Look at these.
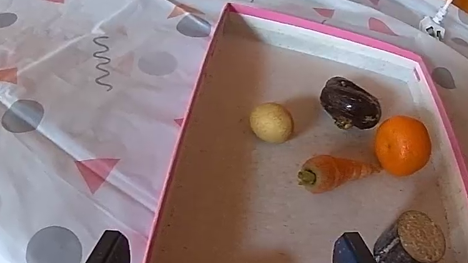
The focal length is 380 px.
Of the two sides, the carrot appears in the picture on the right.
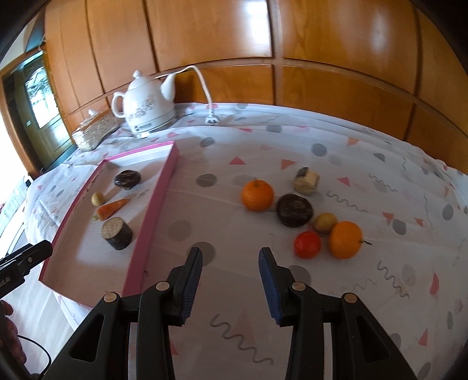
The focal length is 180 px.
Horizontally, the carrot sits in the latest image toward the left.
